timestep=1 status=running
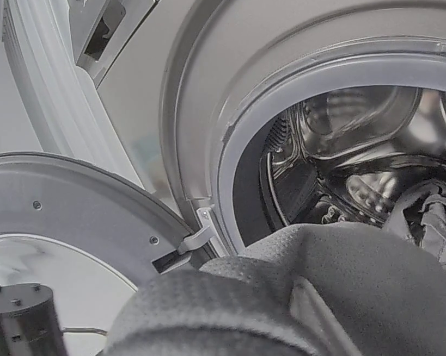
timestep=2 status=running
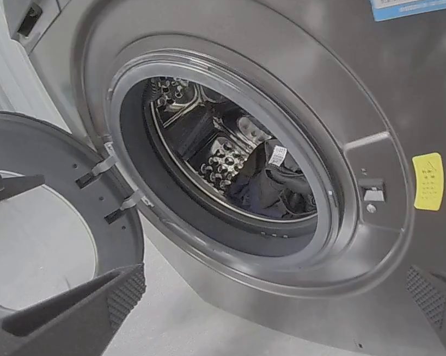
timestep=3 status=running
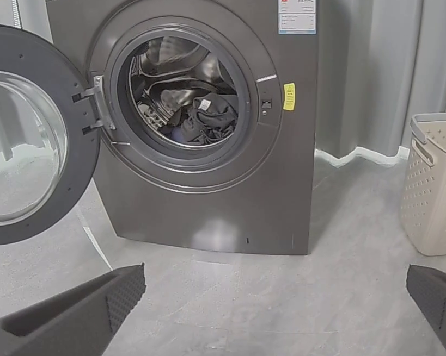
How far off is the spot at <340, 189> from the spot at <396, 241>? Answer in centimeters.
29.8cm.
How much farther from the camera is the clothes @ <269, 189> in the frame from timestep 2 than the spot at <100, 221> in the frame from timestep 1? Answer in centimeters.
18.3cm.
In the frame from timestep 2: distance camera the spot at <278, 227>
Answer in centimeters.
44.2cm.
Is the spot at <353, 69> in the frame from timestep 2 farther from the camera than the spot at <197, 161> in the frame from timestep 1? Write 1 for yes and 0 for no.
0
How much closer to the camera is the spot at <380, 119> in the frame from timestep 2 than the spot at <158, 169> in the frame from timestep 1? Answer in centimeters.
16.7cm.
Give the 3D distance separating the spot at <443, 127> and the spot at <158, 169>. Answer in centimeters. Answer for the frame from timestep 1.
39.4cm.
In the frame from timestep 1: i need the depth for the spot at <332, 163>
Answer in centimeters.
51.1cm.
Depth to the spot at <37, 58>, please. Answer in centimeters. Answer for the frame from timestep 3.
48.5cm.
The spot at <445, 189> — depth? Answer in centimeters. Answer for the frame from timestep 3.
55.5cm.
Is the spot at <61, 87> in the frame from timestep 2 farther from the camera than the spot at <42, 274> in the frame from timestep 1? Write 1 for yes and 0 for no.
1
